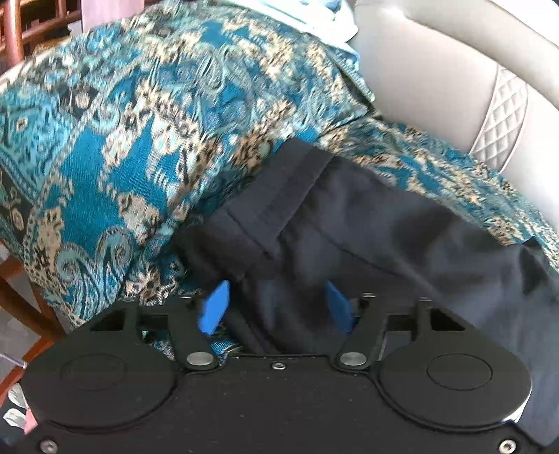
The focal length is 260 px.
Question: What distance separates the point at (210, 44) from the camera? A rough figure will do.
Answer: 0.23 meters

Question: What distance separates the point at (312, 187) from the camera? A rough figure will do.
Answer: 0.21 meters

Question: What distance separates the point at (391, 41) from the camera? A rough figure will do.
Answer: 0.41 meters

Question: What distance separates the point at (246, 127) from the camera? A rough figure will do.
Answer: 0.25 meters

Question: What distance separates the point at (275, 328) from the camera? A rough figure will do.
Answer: 0.16 meters

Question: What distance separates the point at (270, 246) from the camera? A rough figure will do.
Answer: 0.19 meters

